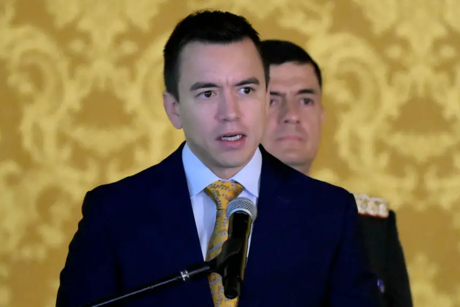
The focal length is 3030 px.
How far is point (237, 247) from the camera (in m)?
4.39
